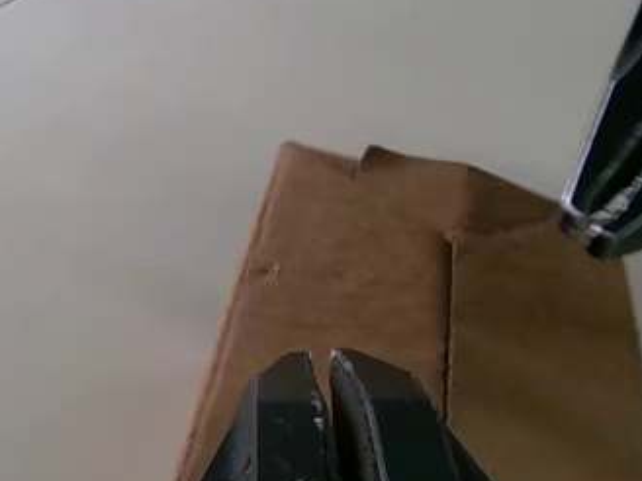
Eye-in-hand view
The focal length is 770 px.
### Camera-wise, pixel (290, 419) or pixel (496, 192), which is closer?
pixel (290, 419)

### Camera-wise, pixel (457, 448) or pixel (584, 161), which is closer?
pixel (457, 448)

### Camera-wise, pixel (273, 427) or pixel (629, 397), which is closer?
pixel (273, 427)

